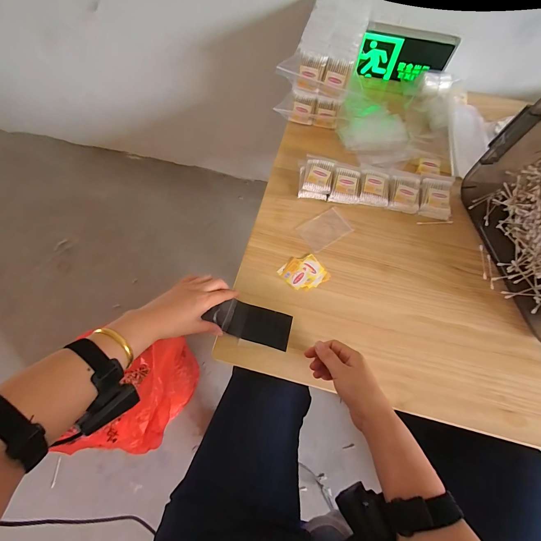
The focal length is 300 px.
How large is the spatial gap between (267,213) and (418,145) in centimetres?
35.9

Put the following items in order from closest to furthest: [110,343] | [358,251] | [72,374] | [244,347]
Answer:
[72,374] < [110,343] < [244,347] < [358,251]

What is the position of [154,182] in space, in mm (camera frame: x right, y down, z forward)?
(-481, -367, 1231)

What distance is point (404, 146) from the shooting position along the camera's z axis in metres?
0.646

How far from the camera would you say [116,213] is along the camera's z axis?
119.0 centimetres

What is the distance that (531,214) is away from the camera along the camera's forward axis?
1.766ft

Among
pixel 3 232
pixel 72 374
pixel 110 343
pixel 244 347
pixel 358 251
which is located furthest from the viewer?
pixel 3 232

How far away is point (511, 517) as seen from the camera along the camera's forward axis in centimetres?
43.9

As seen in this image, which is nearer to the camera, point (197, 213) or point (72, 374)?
point (72, 374)

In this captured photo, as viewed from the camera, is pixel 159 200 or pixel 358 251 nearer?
pixel 358 251

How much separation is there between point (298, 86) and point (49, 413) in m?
0.696

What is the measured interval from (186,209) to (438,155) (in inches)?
35.21

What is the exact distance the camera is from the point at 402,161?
0.655m

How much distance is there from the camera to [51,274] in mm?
1049

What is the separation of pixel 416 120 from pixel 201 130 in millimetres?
954

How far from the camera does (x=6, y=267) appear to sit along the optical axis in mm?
1081

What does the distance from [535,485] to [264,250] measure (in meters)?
0.558

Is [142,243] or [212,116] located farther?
[212,116]

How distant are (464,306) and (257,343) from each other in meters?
0.370

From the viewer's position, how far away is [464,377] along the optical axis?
478 millimetres

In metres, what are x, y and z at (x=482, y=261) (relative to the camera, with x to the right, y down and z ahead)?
(0.406, -0.017, 0.565)

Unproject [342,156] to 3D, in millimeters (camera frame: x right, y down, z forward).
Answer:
(162, -256, 661)

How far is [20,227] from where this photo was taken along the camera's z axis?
1.142 meters
